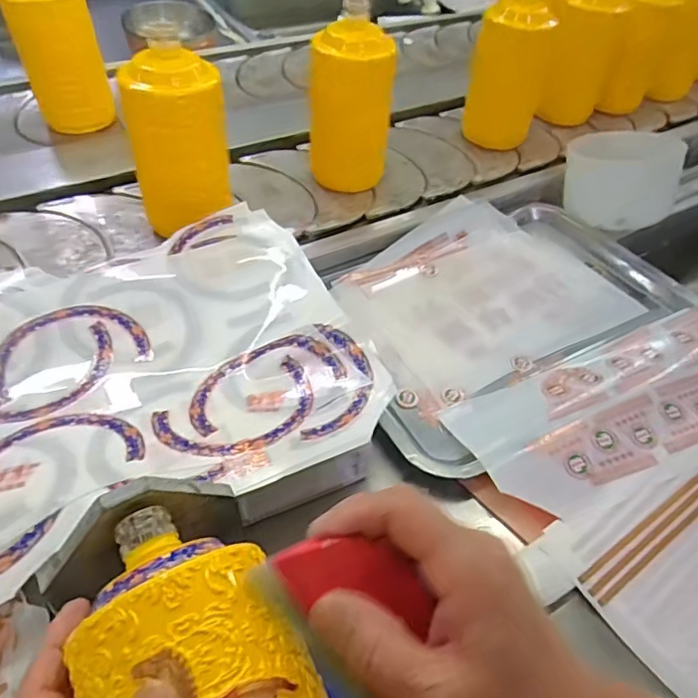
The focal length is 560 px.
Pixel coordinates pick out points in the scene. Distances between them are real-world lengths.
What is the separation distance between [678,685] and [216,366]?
360 mm

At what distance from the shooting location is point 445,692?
0.637ft

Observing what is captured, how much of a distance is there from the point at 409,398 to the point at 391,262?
180 mm

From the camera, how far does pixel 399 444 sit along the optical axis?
16.47 inches

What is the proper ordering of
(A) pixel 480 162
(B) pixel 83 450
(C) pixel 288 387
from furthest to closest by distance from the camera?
(A) pixel 480 162 > (C) pixel 288 387 > (B) pixel 83 450

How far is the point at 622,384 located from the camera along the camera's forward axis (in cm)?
46.7

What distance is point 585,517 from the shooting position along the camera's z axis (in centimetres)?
39.0

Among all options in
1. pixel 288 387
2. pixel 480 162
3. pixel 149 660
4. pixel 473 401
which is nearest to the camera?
pixel 149 660

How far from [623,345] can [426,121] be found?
449 millimetres

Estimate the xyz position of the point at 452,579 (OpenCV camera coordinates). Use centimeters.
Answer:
(3.8, 8.3, 20.2)

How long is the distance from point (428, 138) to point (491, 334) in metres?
0.36

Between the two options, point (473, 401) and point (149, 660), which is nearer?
point (149, 660)

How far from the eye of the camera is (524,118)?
750mm

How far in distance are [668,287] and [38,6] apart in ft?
2.40

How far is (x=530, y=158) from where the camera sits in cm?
72.4

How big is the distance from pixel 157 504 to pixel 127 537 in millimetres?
20

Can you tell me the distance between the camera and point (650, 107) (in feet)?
2.89

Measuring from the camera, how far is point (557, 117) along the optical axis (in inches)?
31.17

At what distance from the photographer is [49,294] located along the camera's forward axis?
0.46 meters

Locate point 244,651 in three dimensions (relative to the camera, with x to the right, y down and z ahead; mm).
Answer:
(-40, 114, 214)

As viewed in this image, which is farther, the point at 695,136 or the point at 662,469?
the point at 695,136

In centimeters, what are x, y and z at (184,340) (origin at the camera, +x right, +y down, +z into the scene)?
(-13.1, -0.7, 44.7)

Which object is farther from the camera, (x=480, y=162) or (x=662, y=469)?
(x=480, y=162)
